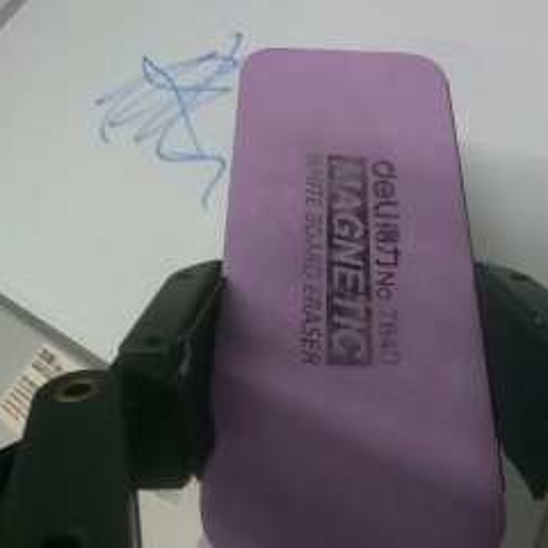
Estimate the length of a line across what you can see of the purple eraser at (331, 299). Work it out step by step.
Real size ~ 4.5 cm
Opposite edges: (222, 299), (476, 299)
Apparent size = 476 - 222 = 254 px
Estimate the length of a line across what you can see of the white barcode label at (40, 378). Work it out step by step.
Real size ~ 3.2 cm
Opposite edges: (3, 419), (64, 354)
Apparent size = sqrt((64 - 3)**2 + (419 - 354)**2) = 89 px
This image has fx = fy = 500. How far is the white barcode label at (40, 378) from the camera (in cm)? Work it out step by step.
Distance = focal length * real size / apparent size = 500 * 3.2 / 89 = 18.0 cm
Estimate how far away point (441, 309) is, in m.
0.087
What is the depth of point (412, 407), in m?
0.081
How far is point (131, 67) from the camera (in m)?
0.275
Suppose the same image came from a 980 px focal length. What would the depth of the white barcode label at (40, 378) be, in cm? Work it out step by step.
Distance = focal length * real size / apparent size = 980 * 3.2 / 89 = 35.2 cm
